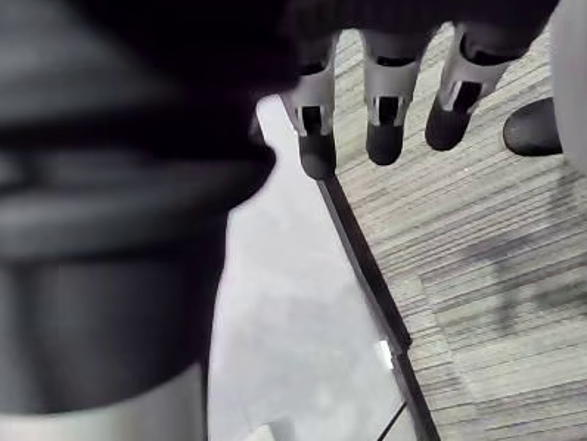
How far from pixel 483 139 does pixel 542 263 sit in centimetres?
19.1

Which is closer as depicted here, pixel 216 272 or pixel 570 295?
pixel 216 272

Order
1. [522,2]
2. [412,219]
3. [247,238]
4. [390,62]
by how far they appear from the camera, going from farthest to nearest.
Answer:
1. [412,219]
2. [247,238]
3. [390,62]
4. [522,2]

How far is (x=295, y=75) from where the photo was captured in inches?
2.43

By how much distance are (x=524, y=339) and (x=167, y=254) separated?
25.80 inches

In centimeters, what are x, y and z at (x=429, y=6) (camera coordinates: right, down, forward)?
(2.1, -3.3, 6.9)

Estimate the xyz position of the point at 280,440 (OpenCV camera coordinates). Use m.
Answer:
(-0.012, 0.216, 0.427)

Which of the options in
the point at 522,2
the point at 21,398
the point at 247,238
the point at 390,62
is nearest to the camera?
the point at 21,398

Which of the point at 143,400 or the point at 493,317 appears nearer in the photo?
the point at 143,400

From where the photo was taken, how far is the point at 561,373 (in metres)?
0.565

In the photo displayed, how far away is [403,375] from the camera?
66.4cm

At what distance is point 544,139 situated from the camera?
1.812 feet

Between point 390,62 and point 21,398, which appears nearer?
point 21,398

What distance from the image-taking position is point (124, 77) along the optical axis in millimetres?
43

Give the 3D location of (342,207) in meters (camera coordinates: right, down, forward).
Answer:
(0.081, -0.022, 0.725)

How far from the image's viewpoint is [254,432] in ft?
1.331

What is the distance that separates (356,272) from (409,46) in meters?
0.586

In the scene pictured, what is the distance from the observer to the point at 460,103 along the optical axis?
147 millimetres

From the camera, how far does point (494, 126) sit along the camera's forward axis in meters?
0.612

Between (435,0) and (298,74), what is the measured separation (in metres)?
0.024

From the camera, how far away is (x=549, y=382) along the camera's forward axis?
573 millimetres

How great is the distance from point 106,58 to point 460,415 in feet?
2.367
